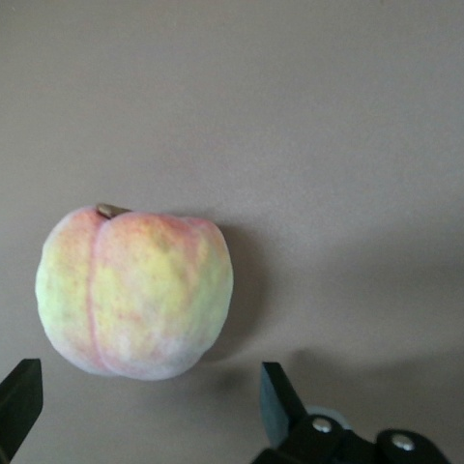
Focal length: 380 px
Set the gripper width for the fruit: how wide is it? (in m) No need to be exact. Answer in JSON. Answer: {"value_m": 0.07}
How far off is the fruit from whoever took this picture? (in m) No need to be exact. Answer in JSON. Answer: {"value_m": 0.12}
